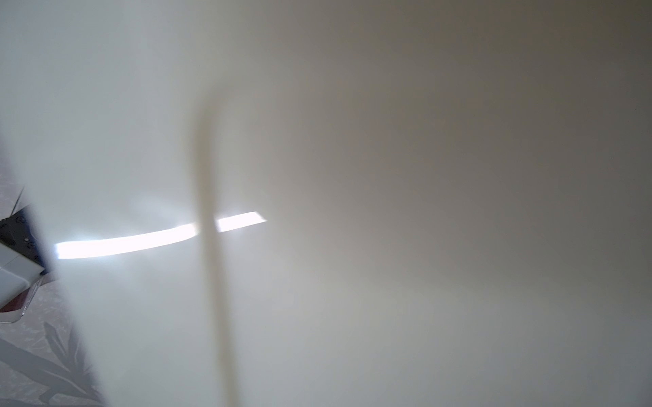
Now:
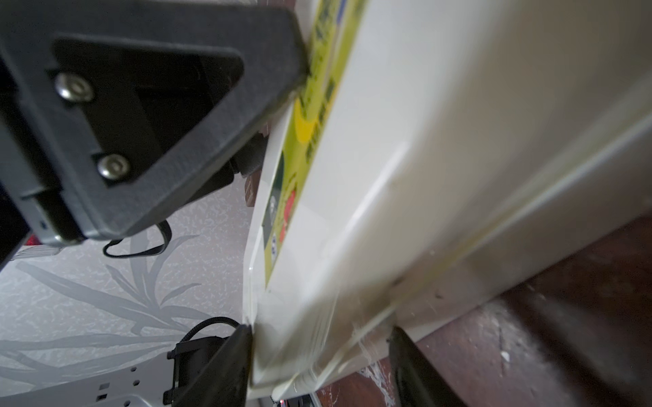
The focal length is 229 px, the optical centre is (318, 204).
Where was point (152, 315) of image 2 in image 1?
[72, 381]
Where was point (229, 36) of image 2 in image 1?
out of view
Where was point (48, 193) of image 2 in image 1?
out of view
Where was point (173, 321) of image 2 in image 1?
[91, 389]
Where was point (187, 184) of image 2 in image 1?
moved
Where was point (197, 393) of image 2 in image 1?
moved
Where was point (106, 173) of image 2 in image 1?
out of view
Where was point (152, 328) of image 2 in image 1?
[65, 396]
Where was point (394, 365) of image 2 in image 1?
moved
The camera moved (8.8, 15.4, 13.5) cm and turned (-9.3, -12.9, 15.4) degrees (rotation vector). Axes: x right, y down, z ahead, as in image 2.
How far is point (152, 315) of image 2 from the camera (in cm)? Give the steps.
Match in image 1: (72, 381)
Lens distortion: small, but non-square pixels can throw off triangulation
Depth ≈ 58.3 cm
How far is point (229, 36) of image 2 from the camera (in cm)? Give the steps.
Match in image 1: out of view, so can't triangulate
Depth ≈ 5.6 cm
